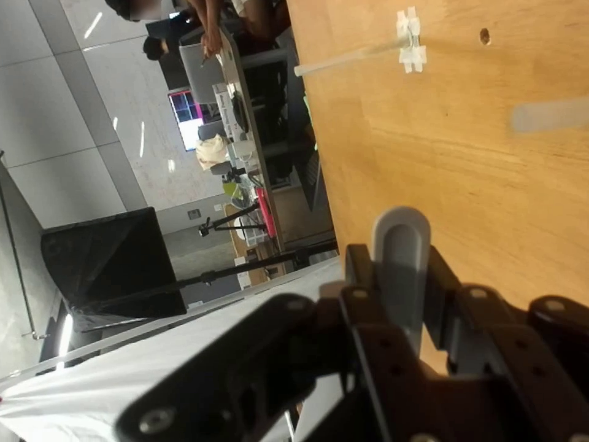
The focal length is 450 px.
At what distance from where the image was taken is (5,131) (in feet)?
14.309

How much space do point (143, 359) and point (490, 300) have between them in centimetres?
195.2

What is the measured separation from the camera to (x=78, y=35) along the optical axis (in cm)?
427.3

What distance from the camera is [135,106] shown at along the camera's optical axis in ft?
15.446

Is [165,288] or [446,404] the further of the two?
[165,288]

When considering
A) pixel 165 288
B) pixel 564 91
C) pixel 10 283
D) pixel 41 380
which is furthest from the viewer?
pixel 10 283

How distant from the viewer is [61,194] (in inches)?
189.86

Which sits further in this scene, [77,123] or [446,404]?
[77,123]

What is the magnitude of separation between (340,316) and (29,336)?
468.9 cm

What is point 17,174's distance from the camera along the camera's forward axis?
4568 mm

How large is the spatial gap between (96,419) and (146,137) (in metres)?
3.676

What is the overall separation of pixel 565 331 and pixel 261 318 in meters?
0.076

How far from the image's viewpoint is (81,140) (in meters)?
4.662

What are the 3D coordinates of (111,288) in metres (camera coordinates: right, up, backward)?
(-0.538, -0.199, -1.348)

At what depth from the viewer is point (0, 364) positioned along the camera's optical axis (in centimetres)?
359.6

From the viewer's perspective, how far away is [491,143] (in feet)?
0.942

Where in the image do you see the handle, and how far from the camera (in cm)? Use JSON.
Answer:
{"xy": [399, 246], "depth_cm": 14.9}

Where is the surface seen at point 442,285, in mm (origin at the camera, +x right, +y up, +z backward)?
(45, -20, -136)
